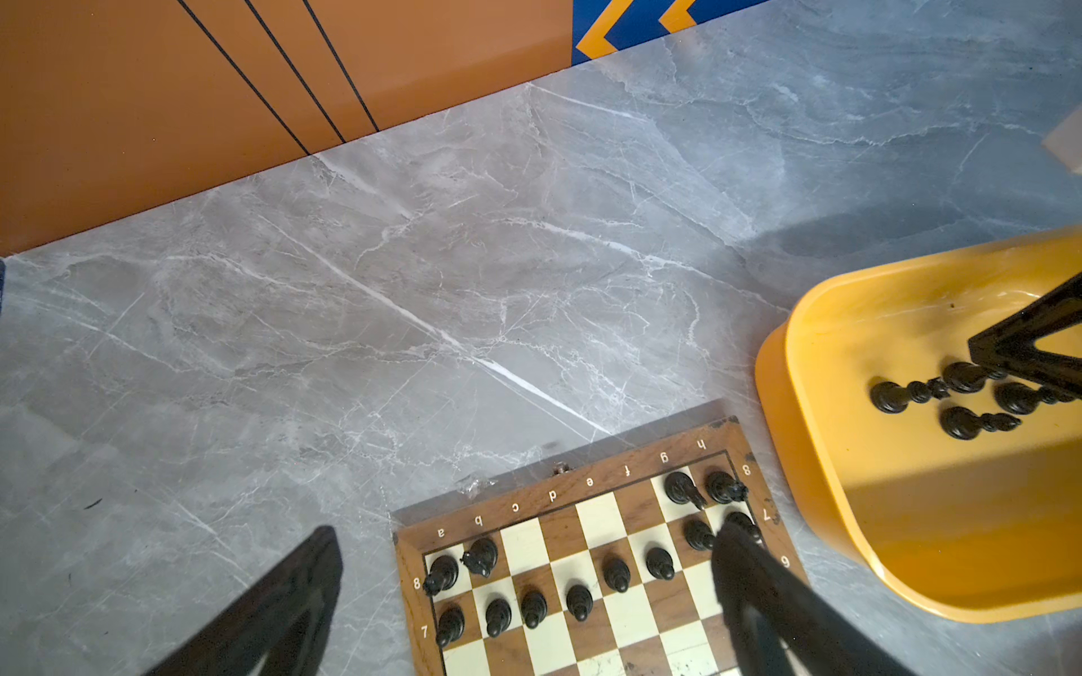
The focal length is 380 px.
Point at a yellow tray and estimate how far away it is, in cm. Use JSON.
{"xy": [959, 517], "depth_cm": 23.6}
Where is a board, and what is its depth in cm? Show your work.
Pixel: (599, 510)
Edges: (412, 648), (784, 525)
Apparent size = √((784 − 412)² + (648 − 525)²) = 392 px
Physical size ≈ 23.9 cm
Distance from the camera = focal length × physical size / apparent size = 380 × 23.9 / 392 = 23.2 cm
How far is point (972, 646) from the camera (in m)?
0.222
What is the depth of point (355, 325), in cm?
30.9
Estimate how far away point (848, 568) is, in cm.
23.7
